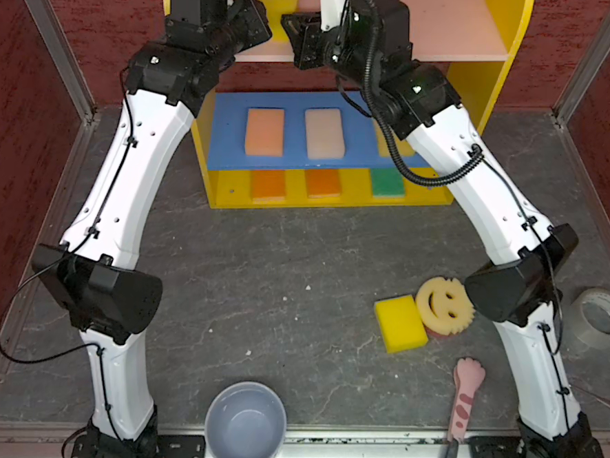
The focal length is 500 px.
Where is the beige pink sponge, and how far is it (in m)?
(325, 138), 0.975 m
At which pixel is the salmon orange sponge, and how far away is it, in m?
(266, 128), 0.972 m
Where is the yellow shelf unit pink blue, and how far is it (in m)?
(257, 148), 0.947 m
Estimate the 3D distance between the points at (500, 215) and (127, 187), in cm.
39.2
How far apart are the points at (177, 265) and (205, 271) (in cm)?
5.7
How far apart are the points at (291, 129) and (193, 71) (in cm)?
46.1
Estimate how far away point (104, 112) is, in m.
1.243
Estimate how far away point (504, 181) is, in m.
0.550
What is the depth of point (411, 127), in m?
0.570
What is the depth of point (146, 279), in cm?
52.2
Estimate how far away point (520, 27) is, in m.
0.714
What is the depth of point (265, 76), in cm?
120.2
